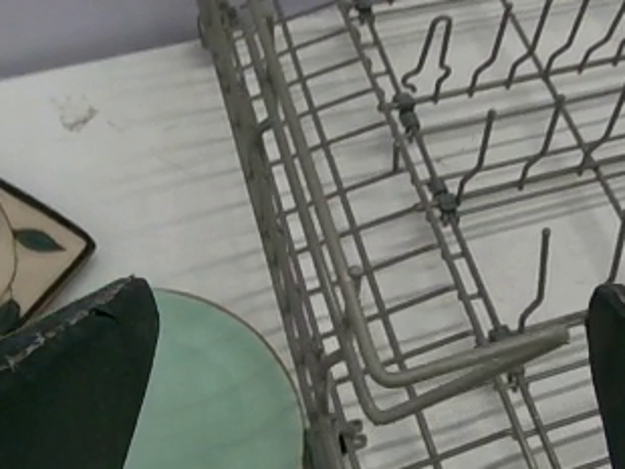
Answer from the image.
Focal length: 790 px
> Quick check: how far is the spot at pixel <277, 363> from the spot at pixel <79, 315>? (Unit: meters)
0.343 m
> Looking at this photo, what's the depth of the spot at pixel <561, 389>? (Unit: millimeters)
466 mm
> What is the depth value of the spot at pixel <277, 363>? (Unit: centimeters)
46.4 cm
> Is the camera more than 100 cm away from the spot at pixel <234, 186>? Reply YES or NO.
NO
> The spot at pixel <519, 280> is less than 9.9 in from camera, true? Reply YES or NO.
NO
